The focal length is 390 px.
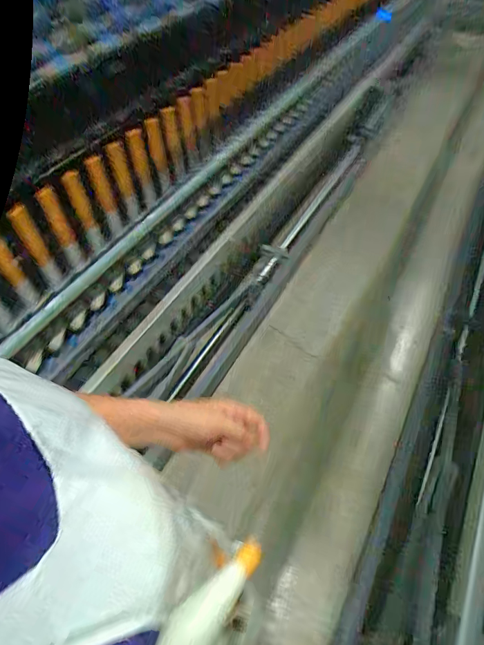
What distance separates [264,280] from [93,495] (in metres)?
1.537

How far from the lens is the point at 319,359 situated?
66.70 inches

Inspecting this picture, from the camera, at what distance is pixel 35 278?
806mm

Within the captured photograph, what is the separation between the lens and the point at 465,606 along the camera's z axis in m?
0.779

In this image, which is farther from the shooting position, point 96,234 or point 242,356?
point 242,356

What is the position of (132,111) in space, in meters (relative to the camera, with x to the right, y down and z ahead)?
(-0.252, -0.487, 0.891)

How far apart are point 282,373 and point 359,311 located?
1.989ft

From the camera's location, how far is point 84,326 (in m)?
0.954

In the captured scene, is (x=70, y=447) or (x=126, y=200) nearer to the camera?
(x=70, y=447)

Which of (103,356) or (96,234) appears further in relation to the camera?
(103,356)

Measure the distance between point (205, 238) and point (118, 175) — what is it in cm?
45.2

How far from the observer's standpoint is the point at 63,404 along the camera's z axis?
308 mm

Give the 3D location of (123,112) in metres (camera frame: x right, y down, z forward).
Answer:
(-0.261, -0.461, 0.850)

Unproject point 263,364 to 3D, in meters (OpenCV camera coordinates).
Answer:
(0.095, 0.192, 1.750)

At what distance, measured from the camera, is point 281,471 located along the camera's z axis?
5.088 feet

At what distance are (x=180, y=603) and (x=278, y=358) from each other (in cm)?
147.3

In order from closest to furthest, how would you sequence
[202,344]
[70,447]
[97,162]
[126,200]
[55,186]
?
1. [70,447]
2. [55,186]
3. [97,162]
4. [126,200]
5. [202,344]

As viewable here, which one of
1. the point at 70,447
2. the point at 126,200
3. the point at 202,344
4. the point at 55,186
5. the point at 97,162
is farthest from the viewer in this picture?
the point at 202,344

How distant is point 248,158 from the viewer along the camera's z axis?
1341mm

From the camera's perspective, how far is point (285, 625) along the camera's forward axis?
1.055 meters

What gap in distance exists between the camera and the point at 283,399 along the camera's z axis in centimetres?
169.8

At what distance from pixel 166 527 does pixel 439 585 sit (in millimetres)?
907

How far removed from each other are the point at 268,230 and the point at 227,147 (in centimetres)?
67.1
